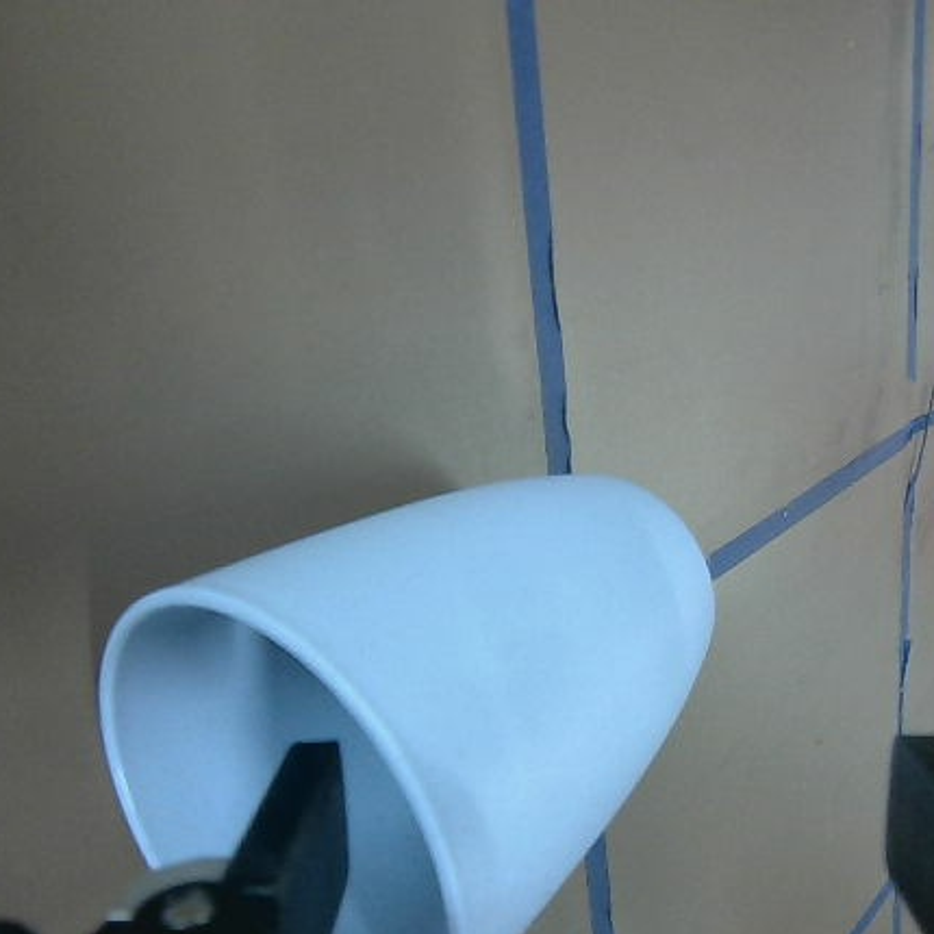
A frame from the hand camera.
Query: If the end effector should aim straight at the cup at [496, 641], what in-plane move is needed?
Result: 1.9 cm to the left and 2.1 cm up.
